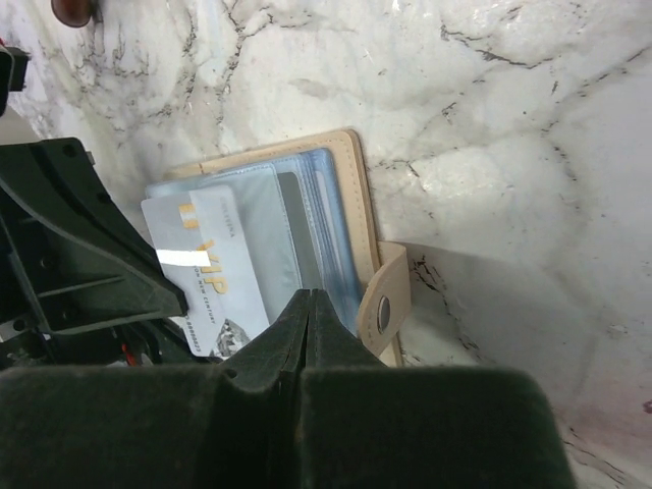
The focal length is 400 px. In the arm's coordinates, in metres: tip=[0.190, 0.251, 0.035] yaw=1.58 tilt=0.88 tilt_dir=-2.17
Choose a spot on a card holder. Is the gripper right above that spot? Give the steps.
Card holder: at (385, 318)
Going straight down, the gripper lands at: (337, 286)
Offset right in the image ≈ 0.031 m
Offset up in the image ≈ 0.004 m
Image right, in the arm's axes = (cos(yaw), sin(yaw)) = (cos(1.58), sin(1.58)) = (-0.009, 1.000)
Image up, in the arm's axes = (-sin(yaw), cos(yaw)) = (-1.000, -0.009)
Move = offset right * image right + offset up * image up = 0.031 * (-0.009, 1.000) + 0.004 * (-1.000, -0.009) = (-0.004, 0.031) m
Goal = tip + move = (0.190, 0.251) + (-0.004, 0.031) = (0.186, 0.282) m
Distance to move = sqrt((-0.004)^2 + 0.031^2) = 0.031 m
Lined up (within 0.02 m)? 0.031 >= 0.02, so no
